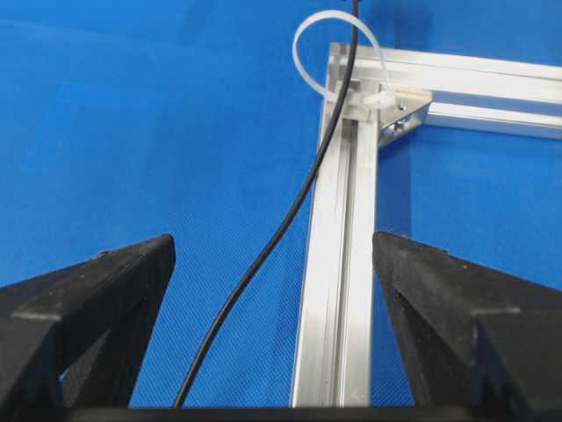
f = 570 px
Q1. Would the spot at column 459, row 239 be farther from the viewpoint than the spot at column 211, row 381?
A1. yes

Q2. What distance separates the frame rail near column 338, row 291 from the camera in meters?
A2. 0.237 meters

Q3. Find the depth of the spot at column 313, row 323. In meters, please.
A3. 0.227 meters

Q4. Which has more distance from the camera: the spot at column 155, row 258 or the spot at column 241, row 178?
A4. the spot at column 241, row 178

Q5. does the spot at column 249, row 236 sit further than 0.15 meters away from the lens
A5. yes

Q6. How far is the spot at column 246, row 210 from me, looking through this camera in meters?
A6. 0.286 meters

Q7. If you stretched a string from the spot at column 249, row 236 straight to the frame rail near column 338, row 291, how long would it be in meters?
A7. 0.060 meters

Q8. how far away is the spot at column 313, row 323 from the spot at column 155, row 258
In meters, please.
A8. 0.101 meters

